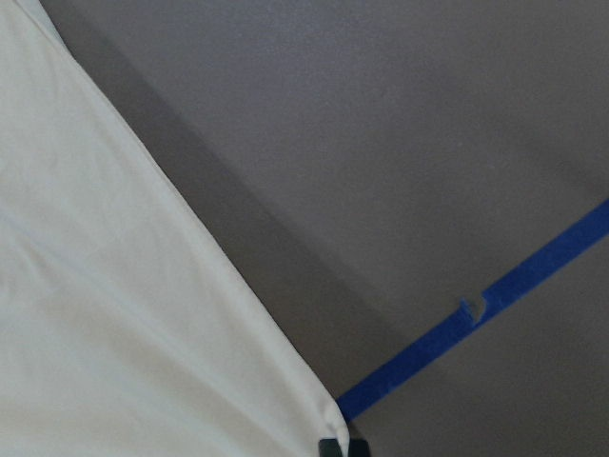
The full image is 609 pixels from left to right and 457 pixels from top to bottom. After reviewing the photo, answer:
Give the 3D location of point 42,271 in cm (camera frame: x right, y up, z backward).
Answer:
(-13.1, -2.2, -21.9)

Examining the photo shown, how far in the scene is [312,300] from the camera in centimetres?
18.9

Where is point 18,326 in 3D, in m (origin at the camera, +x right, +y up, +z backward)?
(-0.143, -0.049, -0.219)

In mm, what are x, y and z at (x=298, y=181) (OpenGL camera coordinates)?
(-3, 20, -196)

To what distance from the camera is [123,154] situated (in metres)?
0.215

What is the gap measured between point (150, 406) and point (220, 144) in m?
0.122

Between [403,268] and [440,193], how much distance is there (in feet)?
0.112

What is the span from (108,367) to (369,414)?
0.120m

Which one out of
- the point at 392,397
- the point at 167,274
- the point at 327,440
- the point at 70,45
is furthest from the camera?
the point at 70,45

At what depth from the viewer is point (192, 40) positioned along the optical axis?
0.215 m

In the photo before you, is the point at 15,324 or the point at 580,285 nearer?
the point at 580,285

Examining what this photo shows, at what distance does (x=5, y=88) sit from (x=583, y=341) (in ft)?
0.980

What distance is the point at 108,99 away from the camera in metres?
0.221

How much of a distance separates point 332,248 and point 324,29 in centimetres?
10.0

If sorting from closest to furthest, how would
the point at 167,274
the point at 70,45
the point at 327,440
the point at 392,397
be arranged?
the point at 327,440 < the point at 392,397 < the point at 167,274 < the point at 70,45

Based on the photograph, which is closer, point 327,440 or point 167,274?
point 327,440

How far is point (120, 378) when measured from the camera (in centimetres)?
20.0

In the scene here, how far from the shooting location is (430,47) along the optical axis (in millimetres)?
188

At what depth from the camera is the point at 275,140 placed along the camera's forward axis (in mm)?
201

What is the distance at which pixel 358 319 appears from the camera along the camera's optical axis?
184 millimetres

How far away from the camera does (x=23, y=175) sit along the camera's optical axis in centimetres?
22.6

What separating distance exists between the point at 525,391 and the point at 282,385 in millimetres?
93

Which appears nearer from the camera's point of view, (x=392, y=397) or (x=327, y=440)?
(x=327, y=440)
